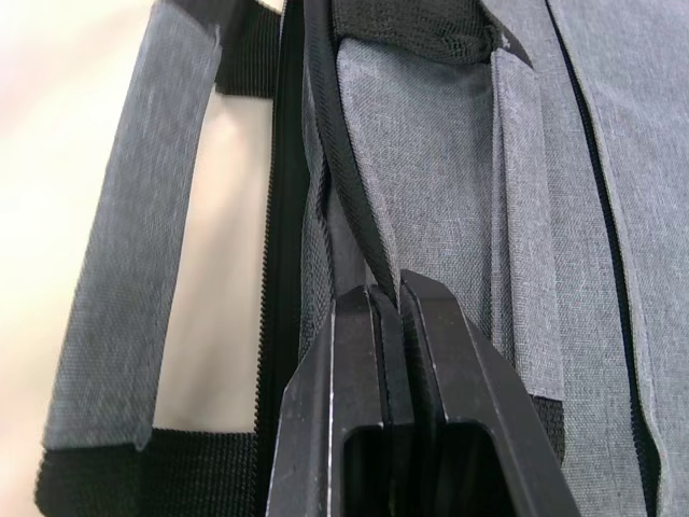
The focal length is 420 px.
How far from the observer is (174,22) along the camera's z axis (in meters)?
0.099

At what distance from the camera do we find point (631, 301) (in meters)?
0.112

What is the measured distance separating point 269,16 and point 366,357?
0.353ft

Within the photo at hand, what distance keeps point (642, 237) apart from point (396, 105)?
8.1cm

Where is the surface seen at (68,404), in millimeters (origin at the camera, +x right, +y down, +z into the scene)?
(-45, 25, 69)

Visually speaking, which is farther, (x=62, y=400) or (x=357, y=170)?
(x=357, y=170)

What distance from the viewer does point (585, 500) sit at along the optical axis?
9.0cm

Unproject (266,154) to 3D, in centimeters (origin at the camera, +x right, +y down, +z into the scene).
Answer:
(-2.3, -3.0, 12.7)

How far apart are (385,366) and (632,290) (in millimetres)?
87

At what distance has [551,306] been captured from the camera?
0.101m

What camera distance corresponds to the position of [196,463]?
3.38 inches

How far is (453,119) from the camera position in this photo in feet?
0.398

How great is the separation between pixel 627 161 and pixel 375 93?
86 millimetres

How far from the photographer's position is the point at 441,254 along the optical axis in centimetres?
10.3

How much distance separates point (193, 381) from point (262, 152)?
69mm

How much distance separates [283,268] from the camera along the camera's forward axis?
0.102m

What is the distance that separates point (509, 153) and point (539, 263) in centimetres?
3.1

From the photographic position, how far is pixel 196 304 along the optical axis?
0.382ft

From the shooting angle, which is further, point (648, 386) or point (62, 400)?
point (648, 386)

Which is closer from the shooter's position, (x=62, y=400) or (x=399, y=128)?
(x=62, y=400)

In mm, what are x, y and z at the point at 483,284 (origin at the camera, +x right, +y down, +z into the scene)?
(34, 7, 101)
